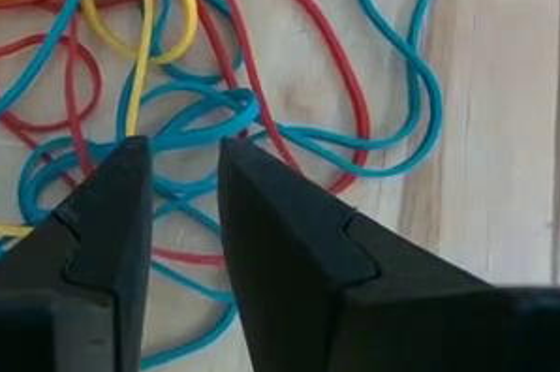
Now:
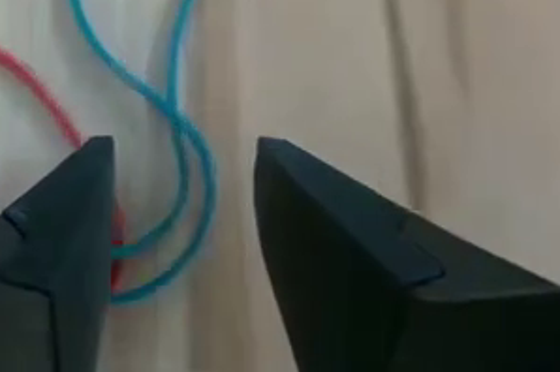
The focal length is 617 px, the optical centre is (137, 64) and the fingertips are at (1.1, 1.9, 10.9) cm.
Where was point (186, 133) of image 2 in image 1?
[420, 73]
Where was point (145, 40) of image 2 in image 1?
[395, 7]
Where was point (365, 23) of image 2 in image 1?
[543, 35]
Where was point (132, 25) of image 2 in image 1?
out of view
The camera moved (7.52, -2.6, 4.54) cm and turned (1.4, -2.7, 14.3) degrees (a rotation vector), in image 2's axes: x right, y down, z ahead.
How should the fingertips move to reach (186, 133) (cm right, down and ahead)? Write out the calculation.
In image 1: (420, 73)
Lens distortion: small
With the camera's turn undone = (420, 73) rotated by (-1.4, 2.7, -14.3) degrees = (451, 13)
Parallax in x = 451 - 186 = 265 px
Pixels from centre = 451 - 137 = 314 px
Depth = (focal length · move right - pixels from centre · move ahead) / parallax = (617 · 7.52 - 314 · 4.54) / 265 = (4639.84 - 1425.56) / 265 = 3214.28 / 265 = 12.1 cm
Right of the camera = (x - centre x) · depth / focal length = (186 - 137) · 12.1 / 617 = 1.0 cm
Down from the camera = (y - centre y) · depth / focal length = (133 - 64) · 12.1 / 617 = 1.4 cm
Offset = (right, down, depth) - fingertips = (1.0, 1.4, 12.1) - (1.1, 1.9, 10.9) = (-0.1, -0.5, 1.2) cm
Would closing now pinch that exact spot? maybe
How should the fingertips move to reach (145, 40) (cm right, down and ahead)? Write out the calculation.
In image 1: (395, 7)
Lens distortion: small
With the camera's turn undone = (395, 7) rotated by (-1.4, 2.7, -14.3) degrees = (408, -46)
Parallax in x = 408 - 145 = 263 px
Pixels from centre = 408 - 137 = 271 px
Depth = (focal length · move right - pixels from centre · move ahead) / parallax = (617 · 7.52 - 271 · 4.54) / 263 = (4639.84 - 1230.34) / 263 = 3409.5 / 263 = 13.0 cm
Right of the camera = (x - centre x) · depth / focal length = (145 - 137) · 13.0 / 617 = 0.2 cm
Down from the camera = (y - centre y) · depth / focal length = (40 - 64) · 13.0 / 617 = -0.5 cm
Offset = (right, down, depth) - fingertips = (0.2, -0.5, 13.0) - (1.1, 1.9, 10.9) = (-0.9, -2.4, 2.1) cm
Would closing now pinch that exact spot? no
